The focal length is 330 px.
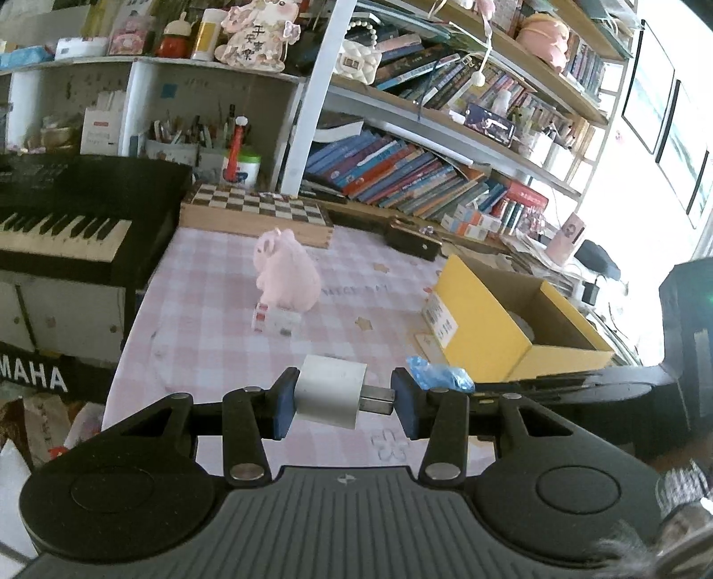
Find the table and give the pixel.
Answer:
(213,347)

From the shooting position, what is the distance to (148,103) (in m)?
0.656

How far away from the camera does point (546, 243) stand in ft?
3.115

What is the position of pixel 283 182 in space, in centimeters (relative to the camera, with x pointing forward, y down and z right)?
(68.7, -24.6, -13.3)

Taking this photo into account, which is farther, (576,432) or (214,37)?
(214,37)

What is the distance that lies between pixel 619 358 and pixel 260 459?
0.830 metres

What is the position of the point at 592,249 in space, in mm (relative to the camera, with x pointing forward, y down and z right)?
(1292, -231, 1215)

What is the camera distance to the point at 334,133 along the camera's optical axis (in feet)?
2.273

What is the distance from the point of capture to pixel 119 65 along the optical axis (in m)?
0.613

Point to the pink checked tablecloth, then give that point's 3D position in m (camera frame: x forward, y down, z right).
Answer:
(213, 320), at (0.378, 0.029, -0.156)

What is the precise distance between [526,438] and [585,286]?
1032 mm

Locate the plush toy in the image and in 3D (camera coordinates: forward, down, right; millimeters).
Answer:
(288,274), at (395, -26, -67)

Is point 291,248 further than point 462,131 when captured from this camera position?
No

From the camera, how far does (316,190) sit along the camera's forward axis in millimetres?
761

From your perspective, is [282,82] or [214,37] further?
[282,82]

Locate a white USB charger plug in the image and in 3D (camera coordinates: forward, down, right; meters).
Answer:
(331, 396), at (0.125, 0.039, -0.005)

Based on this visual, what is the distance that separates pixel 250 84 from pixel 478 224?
770mm

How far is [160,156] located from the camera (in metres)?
0.685

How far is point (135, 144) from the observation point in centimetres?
63.7

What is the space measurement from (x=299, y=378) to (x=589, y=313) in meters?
0.937

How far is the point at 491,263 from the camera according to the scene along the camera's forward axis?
881 mm
